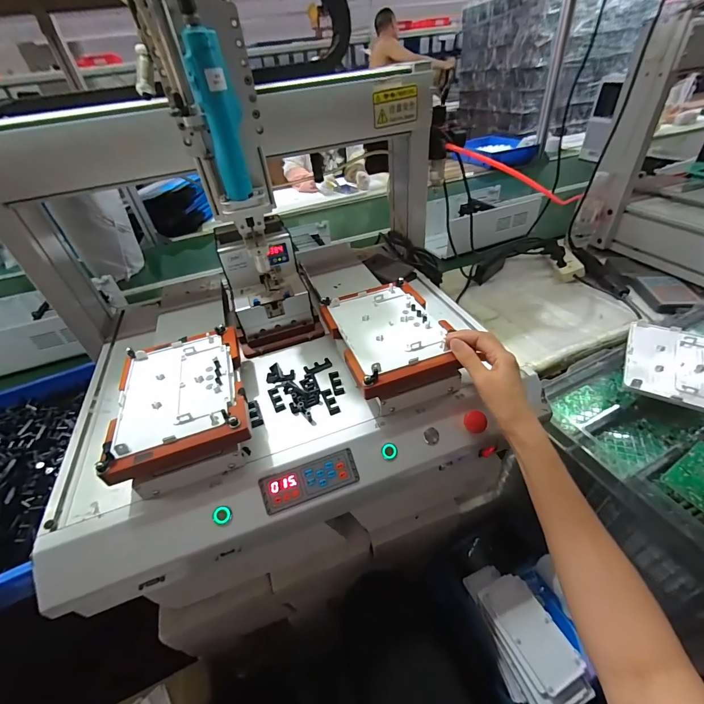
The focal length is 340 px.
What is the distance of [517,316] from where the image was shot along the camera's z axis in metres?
0.808

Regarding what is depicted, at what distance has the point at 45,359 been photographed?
872mm

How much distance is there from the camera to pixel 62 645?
0.869 meters

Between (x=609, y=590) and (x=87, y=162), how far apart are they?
1.078 m

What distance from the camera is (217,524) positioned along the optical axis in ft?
1.301

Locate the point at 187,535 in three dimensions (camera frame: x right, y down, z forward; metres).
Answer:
(-0.188, 0.209, 0.392)

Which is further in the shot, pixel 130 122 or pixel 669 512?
pixel 130 122

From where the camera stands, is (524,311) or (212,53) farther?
(524,311)

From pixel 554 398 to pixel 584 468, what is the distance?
0.391 feet

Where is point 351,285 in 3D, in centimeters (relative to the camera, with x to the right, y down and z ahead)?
(-0.1, -13.0, 67.8)

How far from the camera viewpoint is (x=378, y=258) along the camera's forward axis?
78.1cm

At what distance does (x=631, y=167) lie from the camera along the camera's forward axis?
0.824 m

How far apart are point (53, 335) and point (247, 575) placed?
0.764m

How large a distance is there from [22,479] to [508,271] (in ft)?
3.790

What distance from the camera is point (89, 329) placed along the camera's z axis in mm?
639

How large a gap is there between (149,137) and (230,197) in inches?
23.81

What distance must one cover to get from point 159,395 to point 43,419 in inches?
15.63

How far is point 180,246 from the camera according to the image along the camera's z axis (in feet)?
5.132

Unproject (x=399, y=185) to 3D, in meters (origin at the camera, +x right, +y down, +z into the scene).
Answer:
(0.100, -0.349, 0.720)

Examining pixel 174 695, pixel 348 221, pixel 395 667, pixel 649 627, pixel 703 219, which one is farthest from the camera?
pixel 348 221

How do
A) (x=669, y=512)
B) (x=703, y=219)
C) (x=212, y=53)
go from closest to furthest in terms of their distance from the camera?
(x=212, y=53), (x=669, y=512), (x=703, y=219)

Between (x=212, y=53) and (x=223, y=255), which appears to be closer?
(x=212, y=53)

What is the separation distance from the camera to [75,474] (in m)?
0.445
